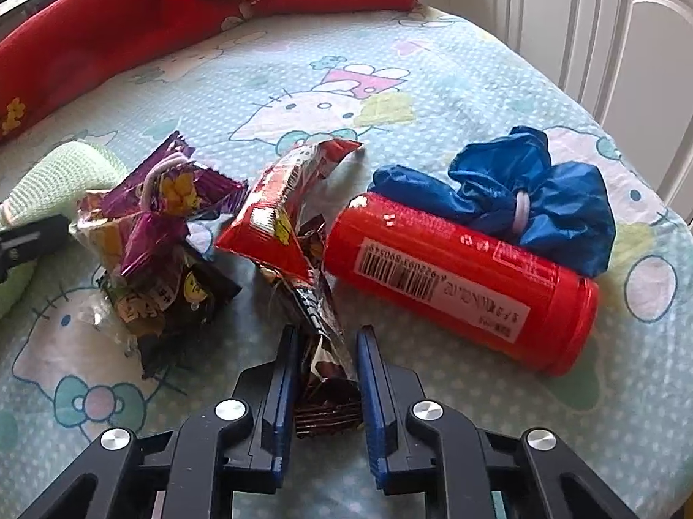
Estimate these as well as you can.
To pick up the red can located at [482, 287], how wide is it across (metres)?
It measures about 0.031 metres.
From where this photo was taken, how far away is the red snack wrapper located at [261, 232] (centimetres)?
I'd estimate 11.3 centimetres.
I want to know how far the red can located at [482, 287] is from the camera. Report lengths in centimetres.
Roughly 10.5 centimetres from the viewpoint.
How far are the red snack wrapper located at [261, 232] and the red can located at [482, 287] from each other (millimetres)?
They're about 69 millimetres apart.
